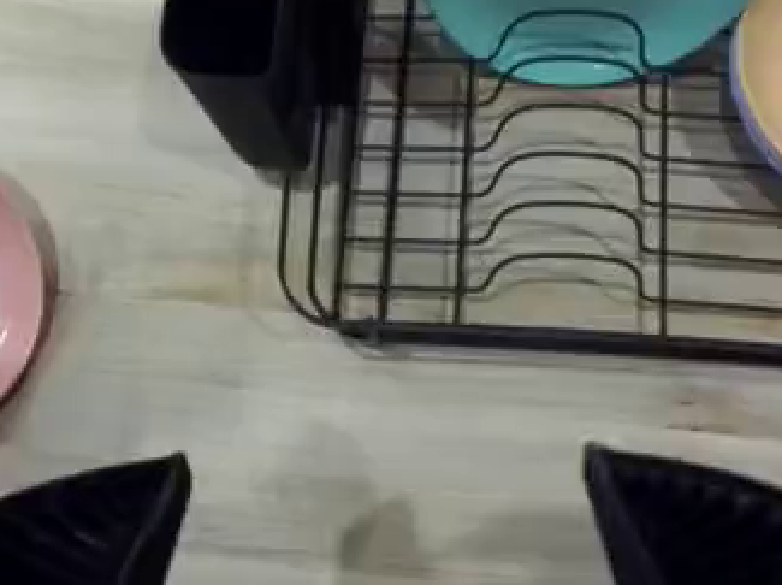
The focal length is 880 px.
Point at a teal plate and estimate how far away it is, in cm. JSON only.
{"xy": [569, 27], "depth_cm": 49.2}
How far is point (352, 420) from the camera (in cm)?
47.9
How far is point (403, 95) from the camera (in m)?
0.51
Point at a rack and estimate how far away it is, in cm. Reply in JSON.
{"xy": [520, 217], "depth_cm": 49.8}
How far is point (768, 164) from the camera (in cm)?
49.6
